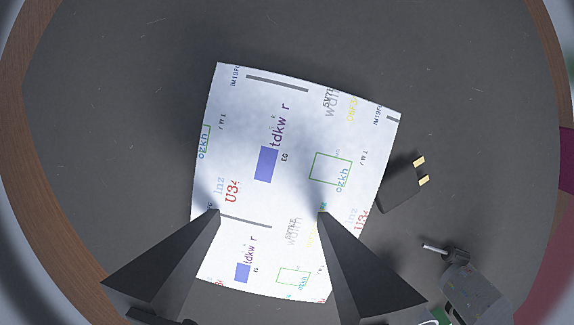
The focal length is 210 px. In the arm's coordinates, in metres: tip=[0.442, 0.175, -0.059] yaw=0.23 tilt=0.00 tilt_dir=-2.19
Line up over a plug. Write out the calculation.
Plug: pixel (399, 185)
Where the gripper would land: (268, 217)
Offset right in the picture ~ 0.118 m
Offset up in the picture ~ 0.014 m
Picture right, in the arm's axes = (cos(yaw), sin(yaw)) = (cos(0.23), sin(0.23)) = (0.974, 0.228)
Picture up, in the arm's axes = (-sin(yaw), cos(yaw)) = (-0.228, 0.974)
Move = offset right * picture right + offset up * picture up = 0.118 * (0.974, 0.228) + 0.014 * (-0.228, 0.974) = (0.112, 0.041) m
New position = tip + move = (0.442, 0.175) + (0.112, 0.041) = (0.554, 0.216) m
Length of the move = sqrt(0.112**2 + 0.041**2) = 0.119 m
Lined up before the move (within 0.02 m)? 0.119 >= 0.02, so no
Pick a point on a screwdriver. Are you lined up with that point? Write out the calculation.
Screwdriver: pixel (451, 254)
Where the gripper would land: (268, 217)
Offset right in the picture ~ 0.233 m
Offset up in the picture ~ -0.085 m
Picture right, in the arm's axes = (cos(yaw), sin(yaw)) = (cos(0.23), sin(0.23)) = (0.974, 0.228)
Picture up, in the arm's axes = (-sin(yaw), cos(yaw)) = (-0.228, 0.974)
Move = offset right * picture right + offset up * picture up = 0.233 * (0.974, 0.228) + (-0.085) * (-0.228, 0.974) = (0.246, -0.030) m
New position = tip + move = (0.442, 0.175) + (0.246, -0.030) = (0.688, 0.145) m
Length of the move = sqrt(0.246**2 + (-0.030)**2) = 0.248 m
Lined up (within 0.02 m)? 0.248 >= 0.02, so no
